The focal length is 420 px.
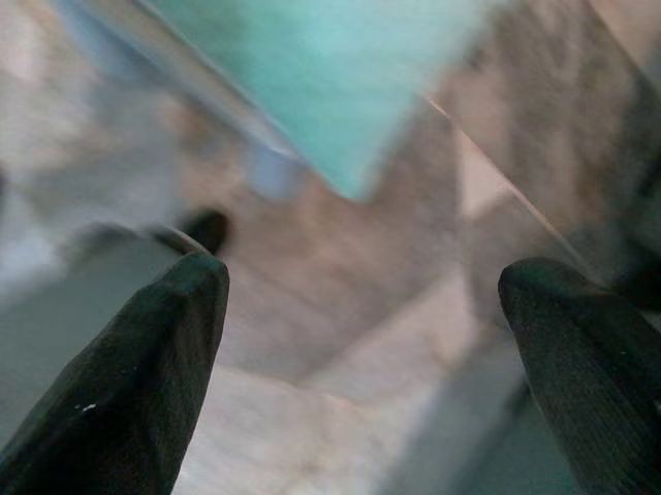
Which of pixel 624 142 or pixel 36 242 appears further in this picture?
pixel 624 142

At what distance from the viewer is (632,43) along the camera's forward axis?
776 mm

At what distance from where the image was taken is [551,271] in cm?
9.0

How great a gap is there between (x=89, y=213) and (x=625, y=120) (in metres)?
0.96

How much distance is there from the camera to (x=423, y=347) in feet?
2.28

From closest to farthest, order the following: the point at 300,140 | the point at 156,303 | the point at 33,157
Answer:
the point at 156,303
the point at 300,140
the point at 33,157

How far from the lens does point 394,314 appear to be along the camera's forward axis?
2.212ft

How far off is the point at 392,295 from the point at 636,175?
58.9cm

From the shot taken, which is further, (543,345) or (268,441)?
(268,441)

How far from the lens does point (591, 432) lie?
0.07 metres

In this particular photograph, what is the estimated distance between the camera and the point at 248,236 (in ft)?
2.02

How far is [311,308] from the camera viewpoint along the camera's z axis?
64.4cm

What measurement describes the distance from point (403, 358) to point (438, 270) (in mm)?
155

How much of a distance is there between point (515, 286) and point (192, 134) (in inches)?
22.58

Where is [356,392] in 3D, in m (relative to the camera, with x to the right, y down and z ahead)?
(0.043, 0.240, 0.678)

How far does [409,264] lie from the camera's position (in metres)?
0.67

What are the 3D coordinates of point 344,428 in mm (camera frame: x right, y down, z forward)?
(23, 301, 682)

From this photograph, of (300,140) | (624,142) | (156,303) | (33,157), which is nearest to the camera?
(156,303)

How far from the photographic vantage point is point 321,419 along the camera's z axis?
671 mm

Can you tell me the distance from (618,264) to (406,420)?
538mm

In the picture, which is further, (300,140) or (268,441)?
(268,441)

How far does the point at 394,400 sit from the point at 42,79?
0.70 m

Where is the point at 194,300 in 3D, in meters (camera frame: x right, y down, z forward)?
(-0.026, 0.011, 0.080)
